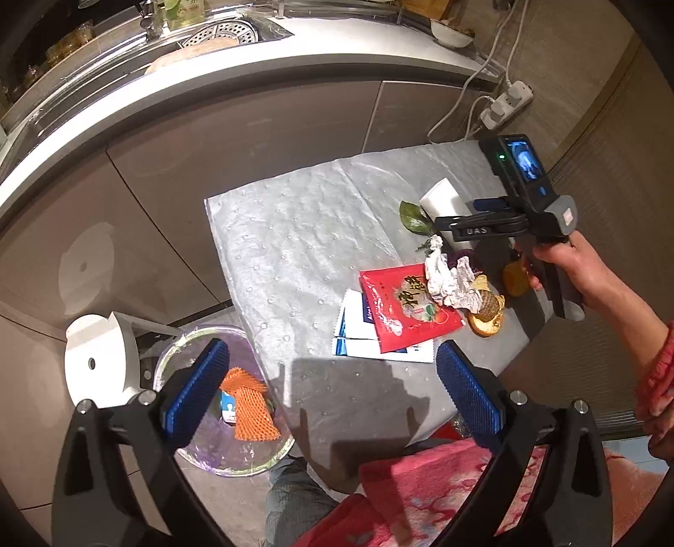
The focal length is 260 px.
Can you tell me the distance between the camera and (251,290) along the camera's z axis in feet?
0.926

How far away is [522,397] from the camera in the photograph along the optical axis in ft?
0.211

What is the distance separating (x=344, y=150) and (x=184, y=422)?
517 millimetres

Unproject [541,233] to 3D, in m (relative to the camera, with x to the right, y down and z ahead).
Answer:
(0.198, -0.038, 0.183)

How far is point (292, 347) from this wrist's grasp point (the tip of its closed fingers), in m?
0.145

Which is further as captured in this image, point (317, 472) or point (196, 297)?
point (196, 297)

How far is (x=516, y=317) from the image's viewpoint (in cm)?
31.1

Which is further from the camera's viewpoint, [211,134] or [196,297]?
[196,297]

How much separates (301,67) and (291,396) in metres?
0.415

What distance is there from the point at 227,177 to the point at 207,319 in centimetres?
69.8

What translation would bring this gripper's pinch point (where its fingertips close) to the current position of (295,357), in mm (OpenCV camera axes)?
(-38, 53, 129)

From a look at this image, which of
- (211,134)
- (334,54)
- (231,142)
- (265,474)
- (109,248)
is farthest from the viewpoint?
(265,474)

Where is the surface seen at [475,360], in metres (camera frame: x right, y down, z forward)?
(0.181, 0.109, 0.279)

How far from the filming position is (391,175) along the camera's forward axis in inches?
14.90

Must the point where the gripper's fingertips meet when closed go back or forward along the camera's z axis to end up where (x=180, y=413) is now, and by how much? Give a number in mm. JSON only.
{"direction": "back", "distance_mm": 64}

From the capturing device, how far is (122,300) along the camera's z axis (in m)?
0.545

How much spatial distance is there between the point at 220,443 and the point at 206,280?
45.9 centimetres

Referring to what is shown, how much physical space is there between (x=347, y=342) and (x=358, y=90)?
0.388 m

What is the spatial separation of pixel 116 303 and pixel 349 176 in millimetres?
693

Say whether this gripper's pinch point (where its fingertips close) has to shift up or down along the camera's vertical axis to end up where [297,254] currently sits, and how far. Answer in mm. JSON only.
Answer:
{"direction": "up", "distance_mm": 58}

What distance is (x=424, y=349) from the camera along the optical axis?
0.273 meters

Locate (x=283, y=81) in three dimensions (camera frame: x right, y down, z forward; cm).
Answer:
(-6.9, -27.4, 29.1)

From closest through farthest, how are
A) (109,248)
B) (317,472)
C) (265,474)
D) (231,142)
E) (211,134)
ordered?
(317,472)
(211,134)
(231,142)
(109,248)
(265,474)

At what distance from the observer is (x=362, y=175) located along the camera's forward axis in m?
0.371

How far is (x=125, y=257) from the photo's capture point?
428mm

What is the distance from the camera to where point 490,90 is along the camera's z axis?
427mm
